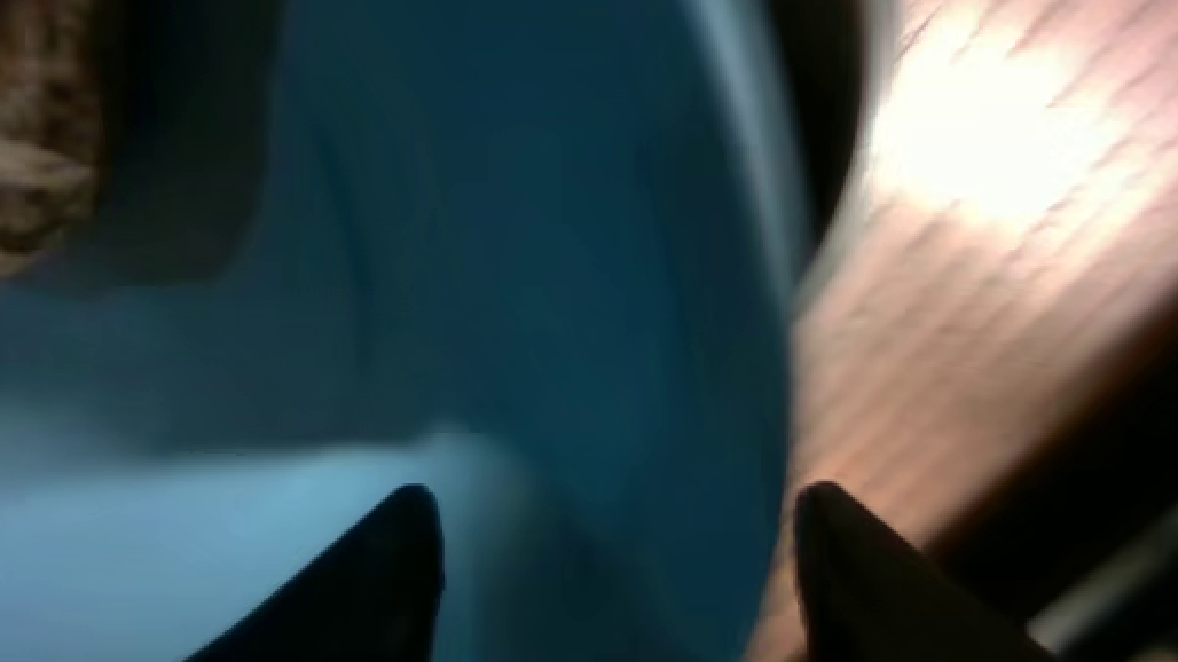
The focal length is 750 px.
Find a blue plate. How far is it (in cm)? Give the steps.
Location: (432, 269)
Edges: (58, 258), (803, 258)
Span in pixels = 803 − 58 = 745 px
Actual span ≈ 9.5 cm
Depth = focal length × actual span ÷ span in pixels = 750 × 9.5 ÷ 745 = 9.6 cm
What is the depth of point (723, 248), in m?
0.091
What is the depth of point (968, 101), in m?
0.093
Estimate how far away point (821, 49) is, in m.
0.086
